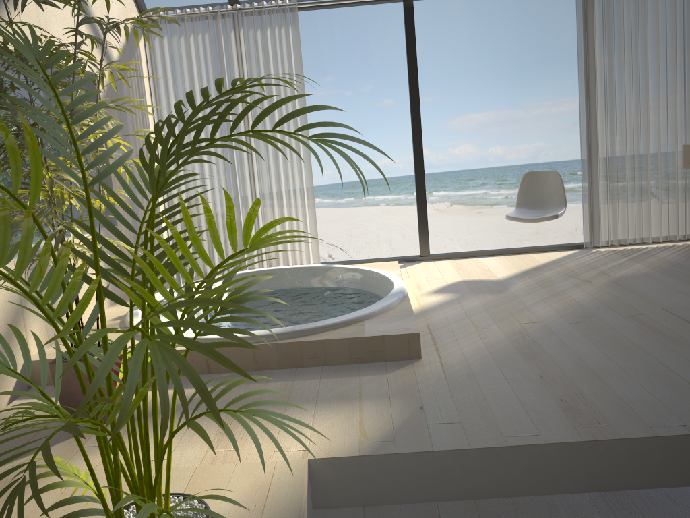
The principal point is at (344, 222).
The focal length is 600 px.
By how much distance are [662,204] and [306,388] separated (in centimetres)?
351

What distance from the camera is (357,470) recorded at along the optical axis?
6.25 ft

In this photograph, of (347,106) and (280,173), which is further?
(347,106)

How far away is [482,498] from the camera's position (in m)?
1.91

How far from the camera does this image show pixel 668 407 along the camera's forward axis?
2.05 metres

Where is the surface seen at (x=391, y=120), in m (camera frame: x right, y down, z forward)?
(1.16, -2.55, 14.83)

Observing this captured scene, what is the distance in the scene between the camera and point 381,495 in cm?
191

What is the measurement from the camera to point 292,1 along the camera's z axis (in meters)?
4.52

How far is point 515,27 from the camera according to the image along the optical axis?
14.2 meters

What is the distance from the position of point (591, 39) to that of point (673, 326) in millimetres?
2505

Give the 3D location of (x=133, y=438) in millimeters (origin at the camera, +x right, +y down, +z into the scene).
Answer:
(-393, 398, 1106)

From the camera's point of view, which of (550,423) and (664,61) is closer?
(550,423)

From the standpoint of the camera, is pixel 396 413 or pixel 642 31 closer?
pixel 396 413

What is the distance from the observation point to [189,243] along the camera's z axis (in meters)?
4.79

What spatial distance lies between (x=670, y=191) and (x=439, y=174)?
407 inches

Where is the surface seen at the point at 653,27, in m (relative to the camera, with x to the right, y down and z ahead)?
(2.31, -1.46, 4.46)

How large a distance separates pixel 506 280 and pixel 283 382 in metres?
1.98

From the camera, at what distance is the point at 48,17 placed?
3208mm

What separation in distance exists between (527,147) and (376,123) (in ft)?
12.2

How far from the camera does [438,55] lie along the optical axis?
14.5 m

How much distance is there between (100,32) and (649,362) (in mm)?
3644

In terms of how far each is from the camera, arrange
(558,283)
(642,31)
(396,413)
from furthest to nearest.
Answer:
1. (642,31)
2. (558,283)
3. (396,413)

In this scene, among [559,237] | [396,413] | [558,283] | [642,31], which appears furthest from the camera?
[559,237]
